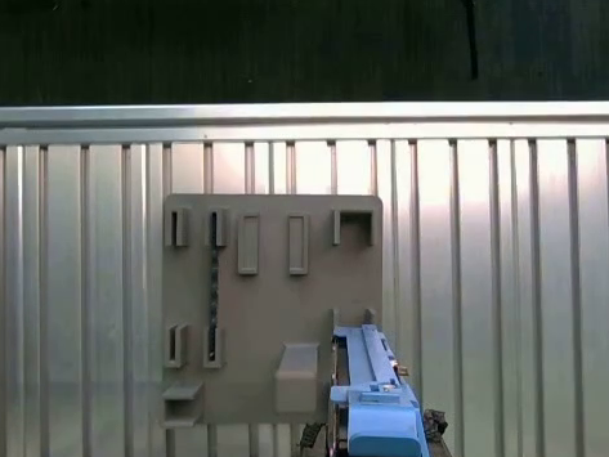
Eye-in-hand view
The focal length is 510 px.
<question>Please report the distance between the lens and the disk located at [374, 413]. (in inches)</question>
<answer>5.0 in.</answer>
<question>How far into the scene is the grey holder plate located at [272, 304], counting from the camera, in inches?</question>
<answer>19.0 in.</answer>
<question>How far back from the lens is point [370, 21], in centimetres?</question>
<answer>132.1 cm.</answer>
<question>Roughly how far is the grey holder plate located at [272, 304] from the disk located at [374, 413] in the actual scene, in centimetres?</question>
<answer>35.8 cm.</answer>
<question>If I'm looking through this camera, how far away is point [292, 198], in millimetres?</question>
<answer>484 mm.</answer>
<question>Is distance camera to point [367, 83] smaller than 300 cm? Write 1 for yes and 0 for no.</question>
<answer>1</answer>
